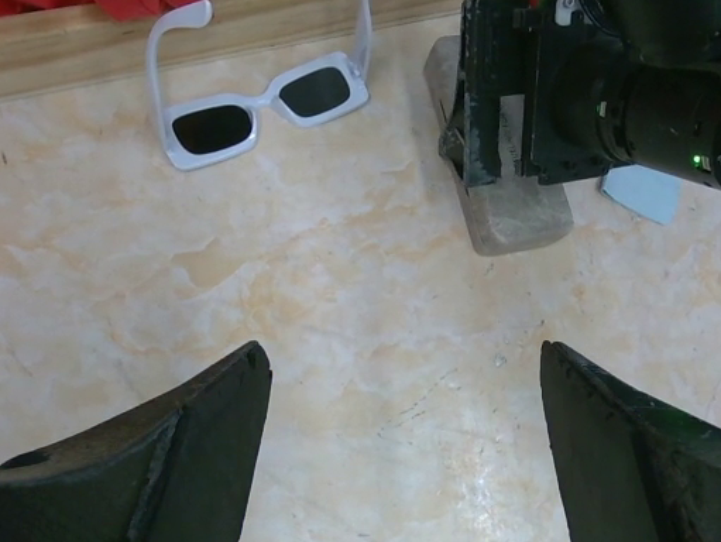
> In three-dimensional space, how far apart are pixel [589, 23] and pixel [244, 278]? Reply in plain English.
Straight-line distance, pixel [589, 23] to pixel [244, 278]: 24.3 cm.
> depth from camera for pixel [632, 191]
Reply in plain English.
The distance from the camera to pixel [632, 191] is 42.9 cm.
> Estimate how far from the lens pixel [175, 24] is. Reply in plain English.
The camera is separated from pixel [175, 24] by 25.3 cm.
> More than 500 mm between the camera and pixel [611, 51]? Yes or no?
No.
